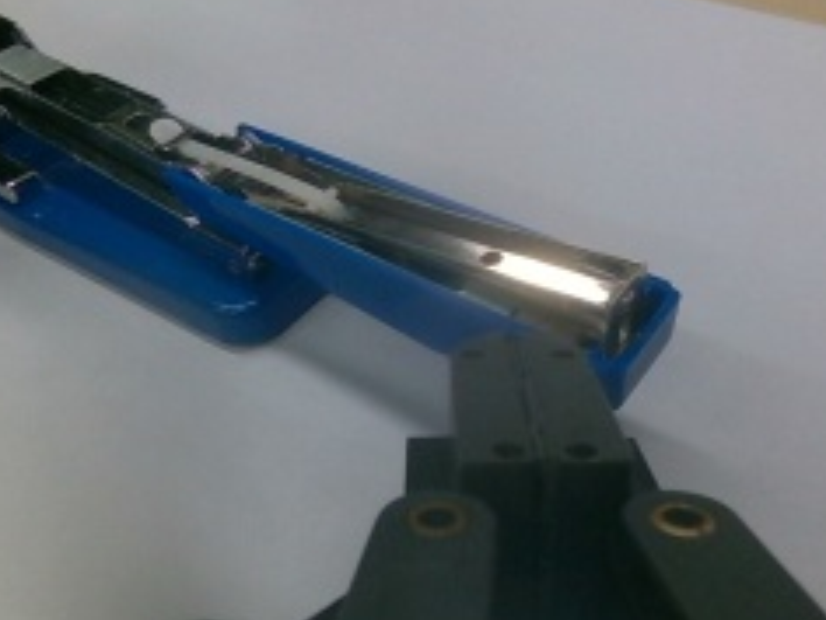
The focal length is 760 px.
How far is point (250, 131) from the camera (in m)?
0.18
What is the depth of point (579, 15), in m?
0.28
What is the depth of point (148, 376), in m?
0.17
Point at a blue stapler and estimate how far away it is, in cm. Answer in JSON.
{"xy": [229, 225], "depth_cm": 16.9}
